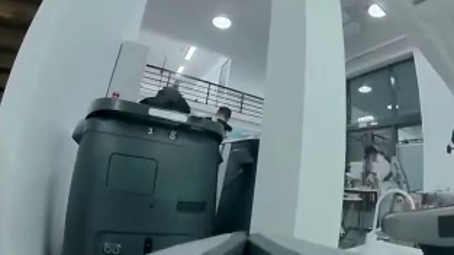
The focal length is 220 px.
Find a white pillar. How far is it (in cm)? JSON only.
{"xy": [302, 97], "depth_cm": 65.3}
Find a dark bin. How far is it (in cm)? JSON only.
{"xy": [139, 196], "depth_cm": 65.4}
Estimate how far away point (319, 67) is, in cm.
69.7
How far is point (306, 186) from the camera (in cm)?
60.9
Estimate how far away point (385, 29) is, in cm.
520.4
